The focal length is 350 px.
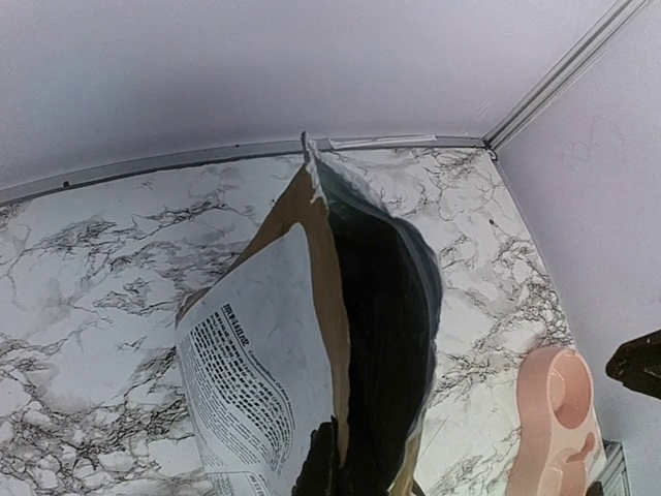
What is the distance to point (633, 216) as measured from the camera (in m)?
0.45

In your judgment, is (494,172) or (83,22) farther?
(494,172)

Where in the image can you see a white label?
(249, 381)

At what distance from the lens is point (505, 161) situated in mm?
689

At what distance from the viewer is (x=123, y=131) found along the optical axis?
36.6 cm

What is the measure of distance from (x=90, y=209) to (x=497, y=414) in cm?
61.2

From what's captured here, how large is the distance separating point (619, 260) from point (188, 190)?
0.71 m

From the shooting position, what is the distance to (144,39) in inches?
10.58

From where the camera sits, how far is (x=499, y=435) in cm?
41.6

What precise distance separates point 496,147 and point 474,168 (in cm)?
13.7

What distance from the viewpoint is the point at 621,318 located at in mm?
497

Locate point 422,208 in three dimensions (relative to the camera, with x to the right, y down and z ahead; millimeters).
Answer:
(134, -72, 528)

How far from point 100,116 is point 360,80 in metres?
0.34

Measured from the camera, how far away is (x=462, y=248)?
1.717ft

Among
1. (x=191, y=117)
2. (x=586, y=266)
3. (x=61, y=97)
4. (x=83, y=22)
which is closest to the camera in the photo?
(x=83, y=22)

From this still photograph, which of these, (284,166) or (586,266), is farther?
(586,266)

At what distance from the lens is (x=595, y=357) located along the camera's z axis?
0.55 metres

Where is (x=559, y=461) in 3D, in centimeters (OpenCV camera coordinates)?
(35.1, 32.6, 40.7)
